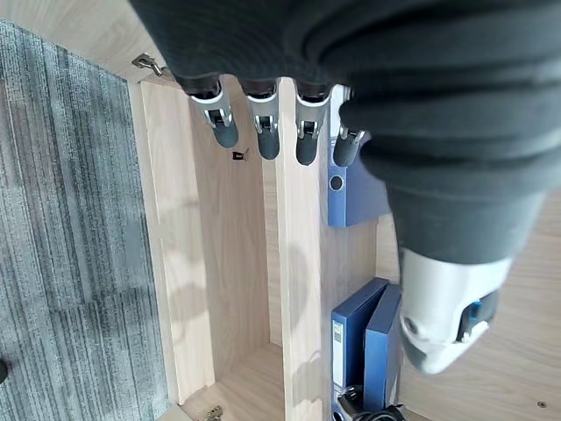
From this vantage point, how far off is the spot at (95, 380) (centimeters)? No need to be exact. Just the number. 60
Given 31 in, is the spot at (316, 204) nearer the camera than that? Yep.
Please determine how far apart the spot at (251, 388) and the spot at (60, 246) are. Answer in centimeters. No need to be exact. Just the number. 57
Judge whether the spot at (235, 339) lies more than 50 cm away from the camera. Yep.
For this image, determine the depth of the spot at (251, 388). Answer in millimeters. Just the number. 744
